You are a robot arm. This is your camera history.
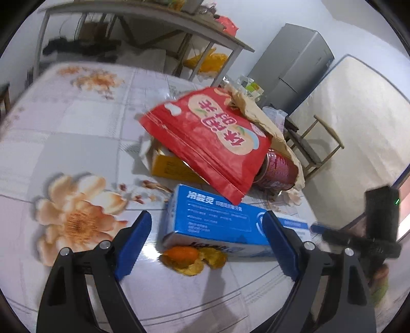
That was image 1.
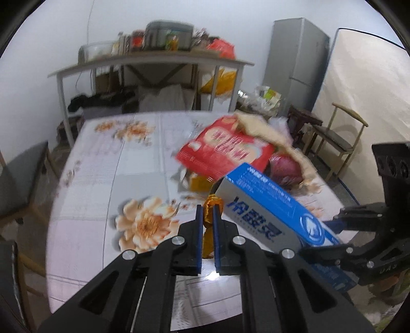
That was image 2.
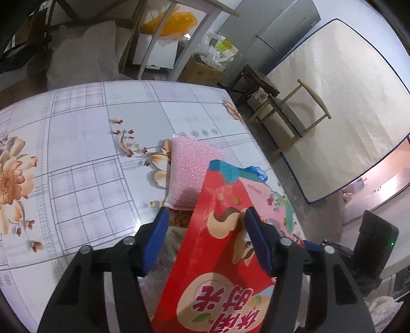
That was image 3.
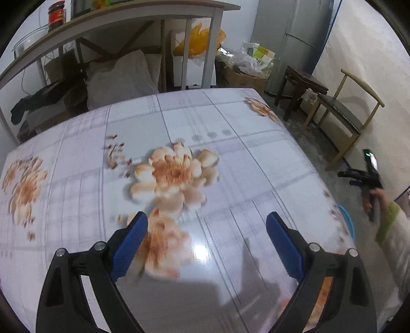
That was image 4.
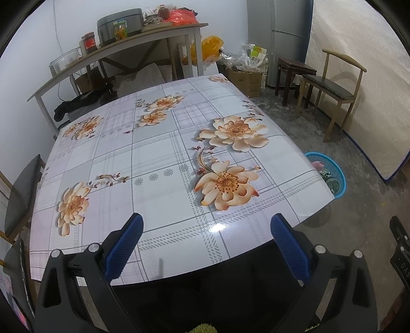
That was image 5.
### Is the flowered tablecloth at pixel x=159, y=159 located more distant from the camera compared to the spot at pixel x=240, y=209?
yes

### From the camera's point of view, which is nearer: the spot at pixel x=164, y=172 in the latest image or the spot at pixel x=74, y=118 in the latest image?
spot at pixel x=164, y=172 in the latest image

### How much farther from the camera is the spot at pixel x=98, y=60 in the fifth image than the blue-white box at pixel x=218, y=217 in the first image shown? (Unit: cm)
104.6

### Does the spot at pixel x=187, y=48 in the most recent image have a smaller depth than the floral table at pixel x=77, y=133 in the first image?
no

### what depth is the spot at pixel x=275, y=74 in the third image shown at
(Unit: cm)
140.6

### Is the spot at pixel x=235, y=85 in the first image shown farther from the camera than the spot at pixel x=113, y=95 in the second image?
yes

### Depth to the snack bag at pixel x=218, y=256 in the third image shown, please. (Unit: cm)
9.8

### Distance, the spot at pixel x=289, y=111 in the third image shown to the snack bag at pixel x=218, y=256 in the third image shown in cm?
138.8

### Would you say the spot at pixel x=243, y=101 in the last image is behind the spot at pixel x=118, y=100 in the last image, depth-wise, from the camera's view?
no

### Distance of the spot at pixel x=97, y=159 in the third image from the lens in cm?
16.1

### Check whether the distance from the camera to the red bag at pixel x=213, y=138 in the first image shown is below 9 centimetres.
no

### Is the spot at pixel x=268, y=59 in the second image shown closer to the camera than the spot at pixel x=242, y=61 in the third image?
no

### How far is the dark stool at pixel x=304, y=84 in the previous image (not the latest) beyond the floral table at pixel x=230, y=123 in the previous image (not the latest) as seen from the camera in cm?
63.9

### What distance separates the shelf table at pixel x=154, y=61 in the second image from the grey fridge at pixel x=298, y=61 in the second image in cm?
164.4

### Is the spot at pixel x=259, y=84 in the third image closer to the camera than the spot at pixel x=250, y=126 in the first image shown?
no

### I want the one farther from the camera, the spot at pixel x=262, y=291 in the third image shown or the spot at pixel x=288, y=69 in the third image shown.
spot at pixel x=288, y=69 in the third image shown

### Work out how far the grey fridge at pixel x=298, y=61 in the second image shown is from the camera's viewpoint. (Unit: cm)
124.7

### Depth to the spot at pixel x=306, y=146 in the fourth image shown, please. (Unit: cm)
104.4

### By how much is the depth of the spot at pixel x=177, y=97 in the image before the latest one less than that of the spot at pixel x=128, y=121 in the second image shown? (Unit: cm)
18.0

